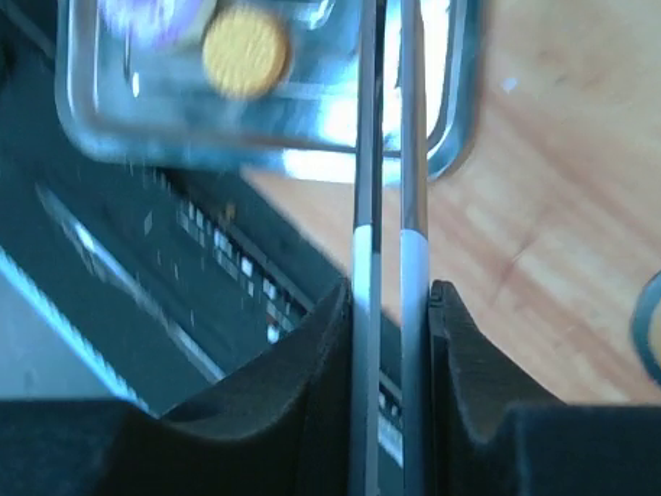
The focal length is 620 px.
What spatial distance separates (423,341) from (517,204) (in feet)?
0.728

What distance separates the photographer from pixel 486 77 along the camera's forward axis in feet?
1.027

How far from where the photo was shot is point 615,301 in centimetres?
30.1

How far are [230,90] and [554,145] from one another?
0.608ft

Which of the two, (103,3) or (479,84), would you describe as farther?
(103,3)

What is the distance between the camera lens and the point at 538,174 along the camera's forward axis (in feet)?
1.012

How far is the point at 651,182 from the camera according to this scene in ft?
0.943

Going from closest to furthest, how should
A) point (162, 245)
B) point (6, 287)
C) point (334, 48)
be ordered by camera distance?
point (334, 48) → point (162, 245) → point (6, 287)

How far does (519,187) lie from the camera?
0.313 m

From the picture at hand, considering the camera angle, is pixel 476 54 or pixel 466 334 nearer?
pixel 466 334

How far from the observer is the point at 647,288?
29.3cm

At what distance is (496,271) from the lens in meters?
0.323

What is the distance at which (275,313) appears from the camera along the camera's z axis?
379 millimetres

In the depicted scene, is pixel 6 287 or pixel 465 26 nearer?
pixel 465 26

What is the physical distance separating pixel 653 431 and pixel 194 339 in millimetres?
383

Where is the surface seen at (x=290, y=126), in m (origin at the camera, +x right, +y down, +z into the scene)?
(-0.022, -0.070, 0.359)

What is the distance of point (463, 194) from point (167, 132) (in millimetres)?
185

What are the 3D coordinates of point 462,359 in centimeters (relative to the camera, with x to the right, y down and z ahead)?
(2.0, 1.7, 9.3)

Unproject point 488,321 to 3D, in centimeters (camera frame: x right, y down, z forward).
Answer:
(8.5, 4.0, 32.8)

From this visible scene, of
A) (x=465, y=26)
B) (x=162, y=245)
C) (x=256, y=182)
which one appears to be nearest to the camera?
(x=465, y=26)

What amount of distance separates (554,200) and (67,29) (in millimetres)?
312

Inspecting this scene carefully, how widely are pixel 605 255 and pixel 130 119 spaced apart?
291 millimetres

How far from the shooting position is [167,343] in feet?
1.332
